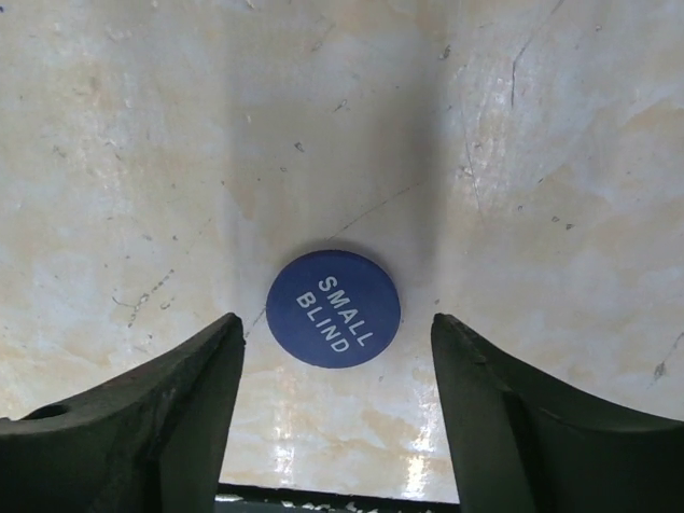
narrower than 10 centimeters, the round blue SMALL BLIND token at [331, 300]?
yes

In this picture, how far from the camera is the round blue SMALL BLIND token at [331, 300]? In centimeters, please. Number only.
14

